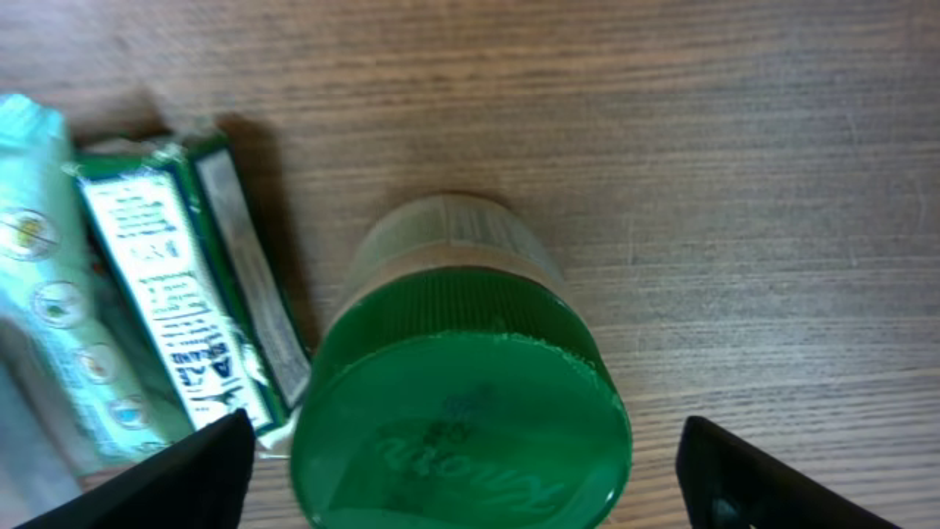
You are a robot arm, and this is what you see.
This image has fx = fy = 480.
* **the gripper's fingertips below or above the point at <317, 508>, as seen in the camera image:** Above.
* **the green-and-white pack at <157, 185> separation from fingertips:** 9.6 cm.
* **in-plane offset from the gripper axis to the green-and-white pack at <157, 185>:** Left 7.7 cm / up 4.0 cm.
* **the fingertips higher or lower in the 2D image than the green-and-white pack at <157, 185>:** Lower.
